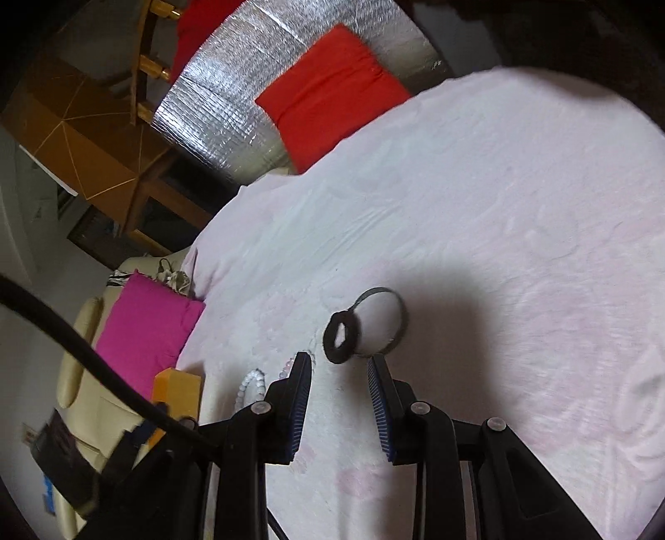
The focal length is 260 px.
In the real scene, the surface at (480, 234) and the surface at (257, 247) are separated by 18 inches, point to point.
In this image, the depth of the surface at (259, 98) is roughly 27 inches.
The camera is separated from the surface at (465, 324) by 6 inches.
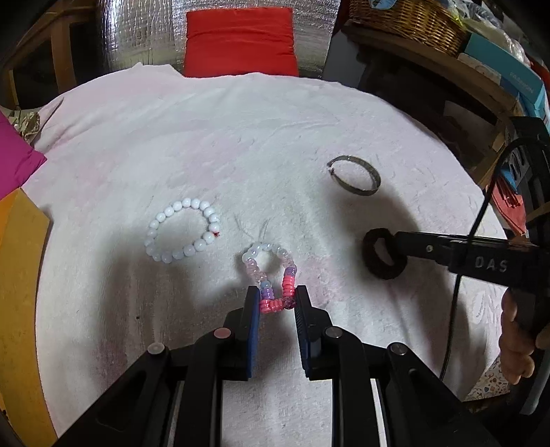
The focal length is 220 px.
In the real scene, the surface at (138, 92) and the surface at (412, 87) are separated by 41 inches, point to point.
In this image, the depth of the surface at (138, 92) is roughly 14 inches.
The camera is separated from the surface at (233, 202) by 8 inches.
